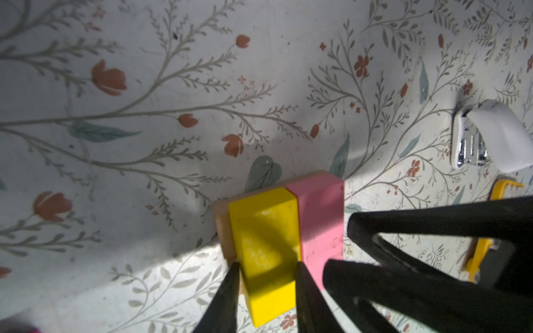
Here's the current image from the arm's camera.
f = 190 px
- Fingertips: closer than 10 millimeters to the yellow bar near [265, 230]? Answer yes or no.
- no
